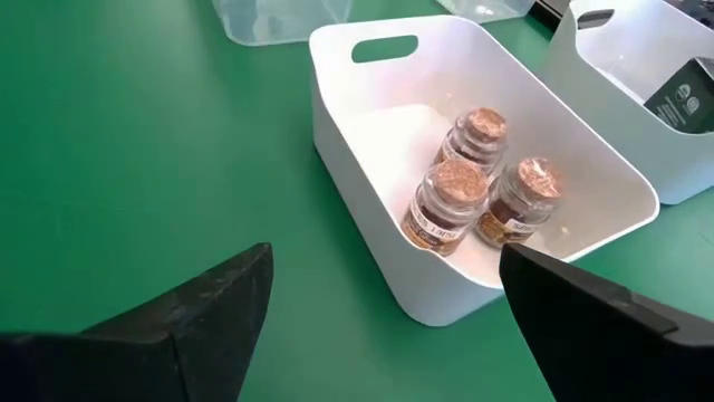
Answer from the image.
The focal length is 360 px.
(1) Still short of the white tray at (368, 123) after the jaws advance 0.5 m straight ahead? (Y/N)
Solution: N.
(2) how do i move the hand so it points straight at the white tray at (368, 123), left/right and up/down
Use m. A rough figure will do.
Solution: Adjust 0.00 m left and 0.01 m up.
